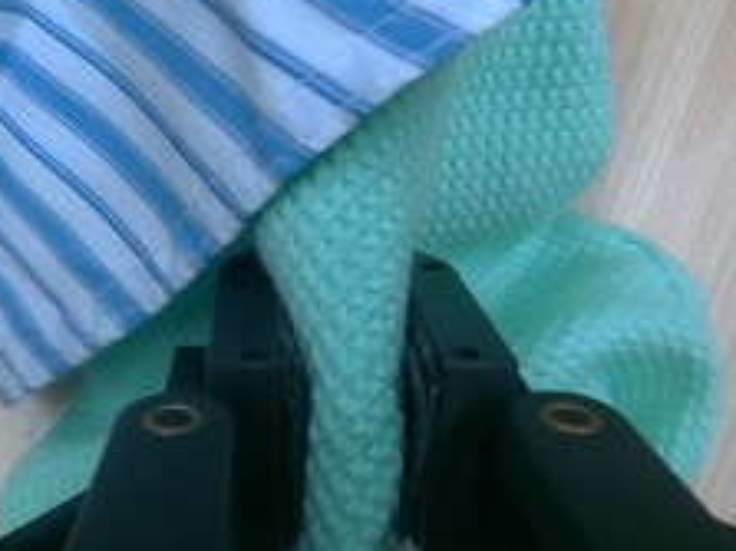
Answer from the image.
- Less than 50 mm from the camera: is that where the point at 625,259 is? Write 1 for yes and 0 for no.
- 0
- Compute the norm of the vector from the point at 674,100 to the point at 625,259. (in millimetres)
- Roughly 43 mm.
- Tell me the distance from the viewpoint to the point at 447,324. (in millimetres)
- 89 mm or so.
- How far is the point at 123,503 from me, looking through this camera (millimetres)?
- The camera is 60 mm from the point at 123,503.
- Range to the point at 476,235 (millimetres)?
- The depth is 121 mm.
